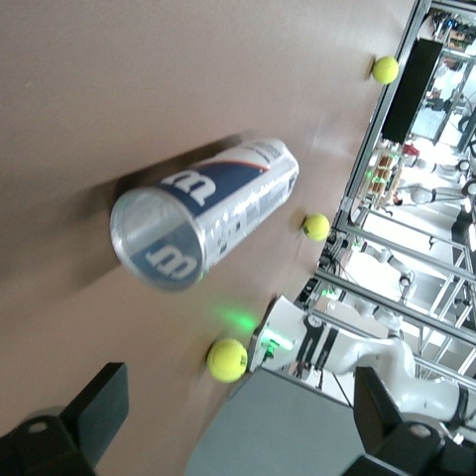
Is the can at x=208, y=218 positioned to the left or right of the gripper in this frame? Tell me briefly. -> Looks like left.
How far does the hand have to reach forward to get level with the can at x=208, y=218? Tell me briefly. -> Looks like 0.101m.
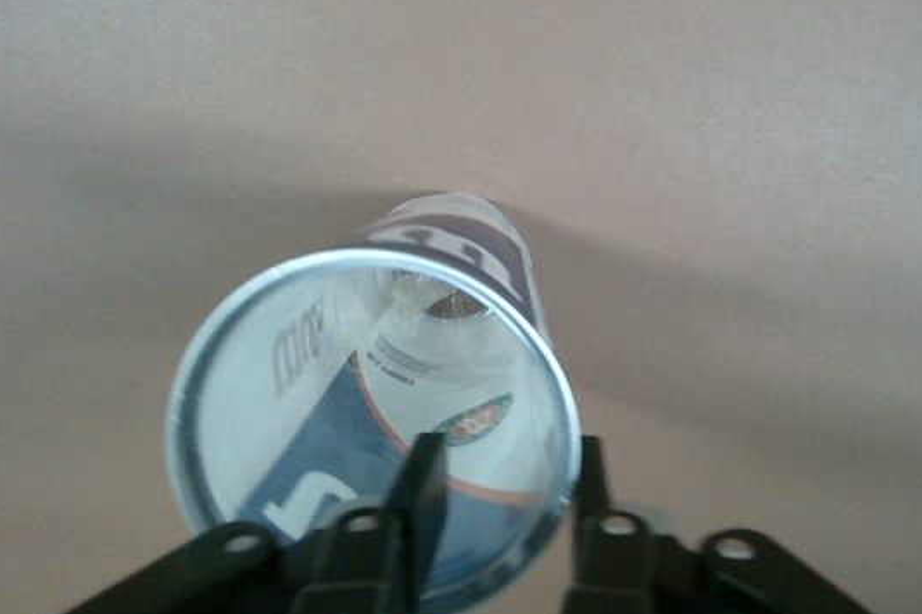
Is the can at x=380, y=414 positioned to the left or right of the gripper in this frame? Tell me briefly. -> Looks like left.
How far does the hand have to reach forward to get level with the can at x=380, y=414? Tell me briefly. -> Looks like 0.045m.
